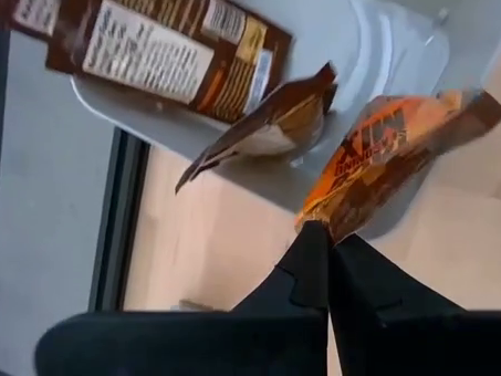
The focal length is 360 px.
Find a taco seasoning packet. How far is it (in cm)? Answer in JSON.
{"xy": [154, 34], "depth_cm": 19.5}
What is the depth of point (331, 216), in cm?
10.3
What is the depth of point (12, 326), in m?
1.42
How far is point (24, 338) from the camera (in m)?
1.42
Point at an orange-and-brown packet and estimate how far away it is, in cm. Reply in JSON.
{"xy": [283, 106], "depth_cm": 17.1}
